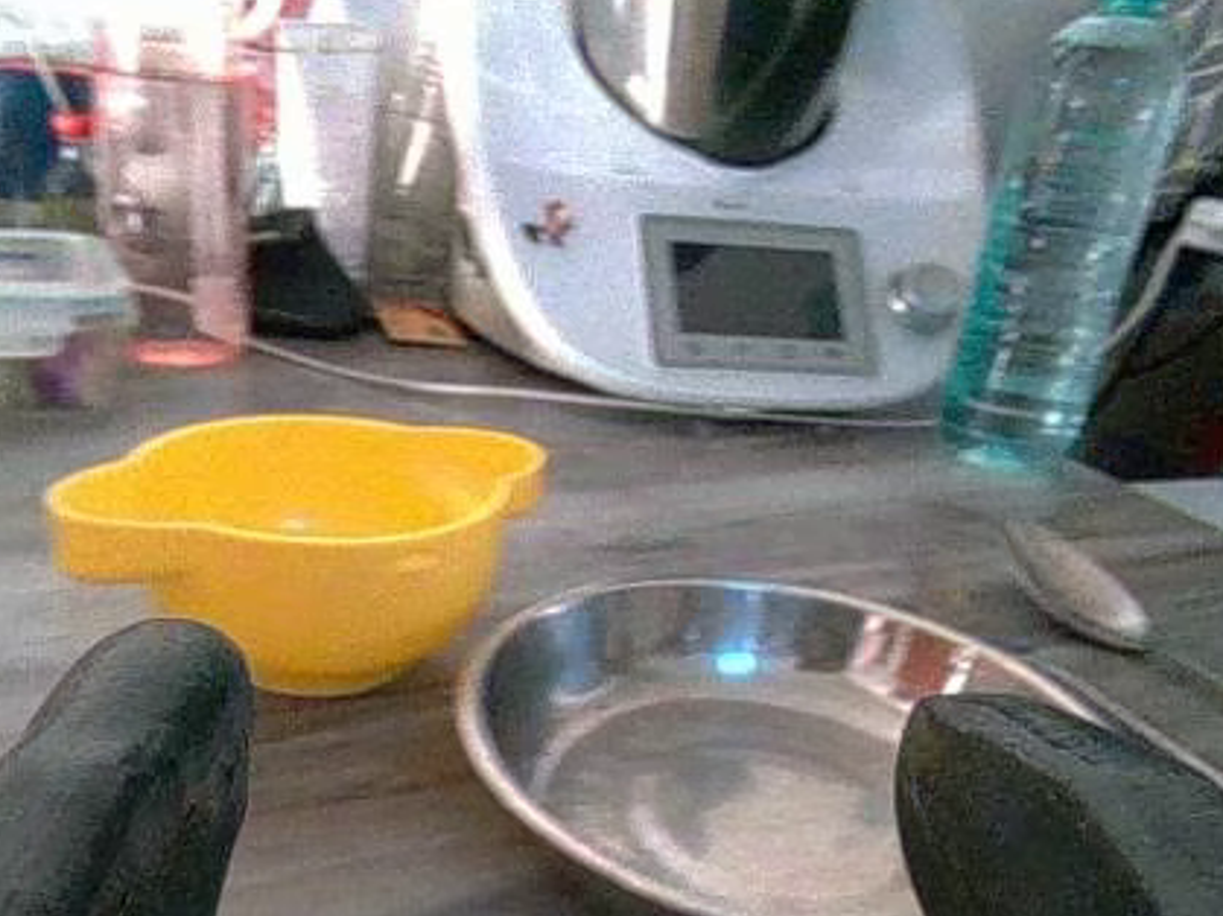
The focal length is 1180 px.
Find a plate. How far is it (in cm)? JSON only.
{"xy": [696, 736], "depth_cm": 31.5}
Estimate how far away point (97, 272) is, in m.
0.537
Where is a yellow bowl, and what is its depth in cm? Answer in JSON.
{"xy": [383, 579], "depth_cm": 29.4}
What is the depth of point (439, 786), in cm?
29.5
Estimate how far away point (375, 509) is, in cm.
37.0
